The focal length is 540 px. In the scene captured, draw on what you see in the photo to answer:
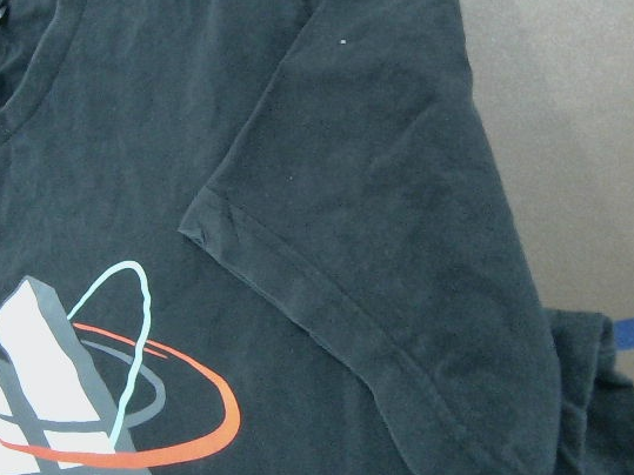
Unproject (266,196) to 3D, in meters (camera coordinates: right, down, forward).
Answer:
(-0.021, -0.017, 0.228)

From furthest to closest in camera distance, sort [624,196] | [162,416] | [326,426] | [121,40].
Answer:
1. [121,40]
2. [162,416]
3. [326,426]
4. [624,196]

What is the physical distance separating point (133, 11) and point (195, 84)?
0.194 ft

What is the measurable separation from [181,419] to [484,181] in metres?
0.167

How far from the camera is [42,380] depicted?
0.278 metres

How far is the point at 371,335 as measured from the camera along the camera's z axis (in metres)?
0.199

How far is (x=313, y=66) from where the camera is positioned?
8.64 inches

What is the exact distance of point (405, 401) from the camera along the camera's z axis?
18.5 centimetres

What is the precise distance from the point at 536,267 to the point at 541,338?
37mm

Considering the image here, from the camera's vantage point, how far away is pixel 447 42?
0.196 metres

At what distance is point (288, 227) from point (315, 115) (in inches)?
1.83

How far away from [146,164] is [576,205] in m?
0.188

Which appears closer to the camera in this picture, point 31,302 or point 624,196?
point 624,196

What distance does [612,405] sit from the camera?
17.9cm

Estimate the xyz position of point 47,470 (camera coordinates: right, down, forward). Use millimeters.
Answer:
(-136, 118, 273)

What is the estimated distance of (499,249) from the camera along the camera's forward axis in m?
0.175

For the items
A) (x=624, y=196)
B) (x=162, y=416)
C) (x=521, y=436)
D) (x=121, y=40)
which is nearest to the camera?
(x=521, y=436)

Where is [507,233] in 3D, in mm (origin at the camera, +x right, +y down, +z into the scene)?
(61, -1, 176)

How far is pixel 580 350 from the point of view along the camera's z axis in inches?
6.66

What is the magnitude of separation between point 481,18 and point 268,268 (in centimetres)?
13.0

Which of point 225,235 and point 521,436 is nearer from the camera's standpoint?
point 521,436

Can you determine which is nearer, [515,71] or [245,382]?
[515,71]

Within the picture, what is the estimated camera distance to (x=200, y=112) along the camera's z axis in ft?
0.822
